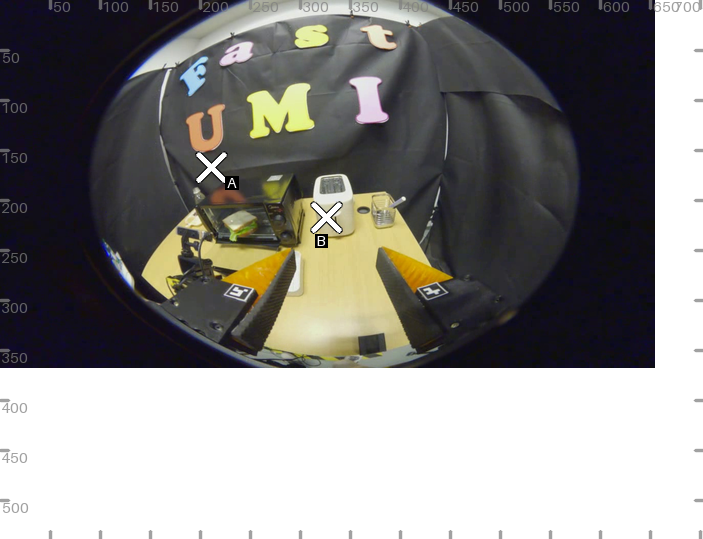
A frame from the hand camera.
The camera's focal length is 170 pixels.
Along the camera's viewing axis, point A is 837 mm out.
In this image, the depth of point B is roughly 492 mm.
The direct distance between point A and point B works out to 838 mm.
